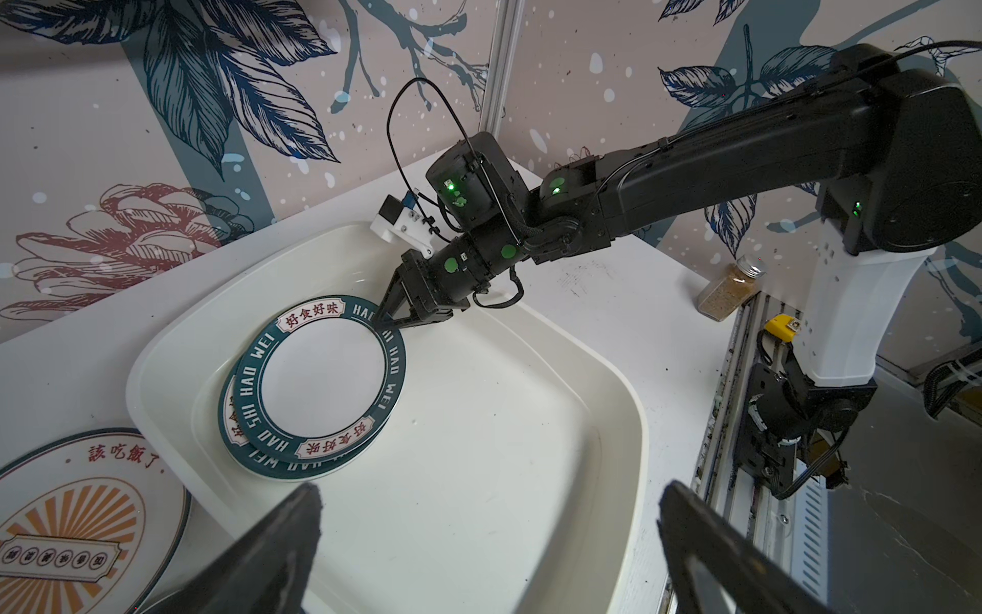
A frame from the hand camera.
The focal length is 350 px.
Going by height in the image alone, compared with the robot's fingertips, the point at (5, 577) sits lower.
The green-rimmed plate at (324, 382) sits 382 mm from the gripper's fingertips.
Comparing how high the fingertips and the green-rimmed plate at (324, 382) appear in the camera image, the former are lower.
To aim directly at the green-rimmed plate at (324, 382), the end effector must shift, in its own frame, down.
